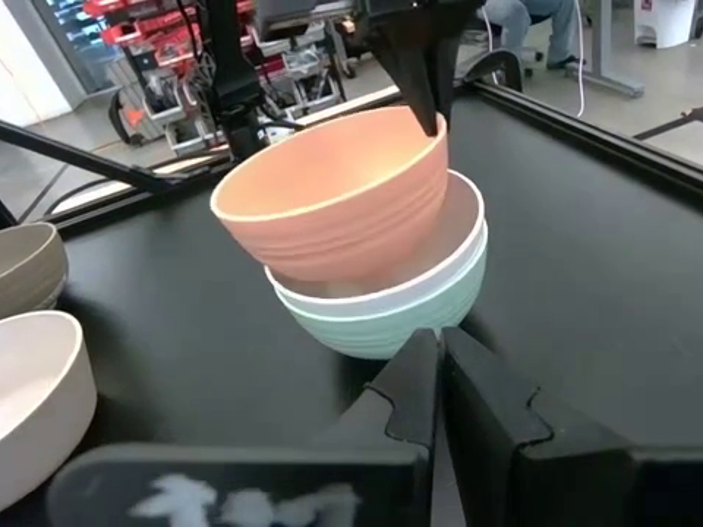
camera-to-spot at <176, 82> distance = 191.6 cm
estimated depth of the mint green bowl at <403, 315> = 26.2 cm
measured depth of the spot at <81, 412> = 34.8 cm
the spot at <3, 290> z-depth = 45.4 cm
the spot at <163, 281> distance to camera = 52.2 cm
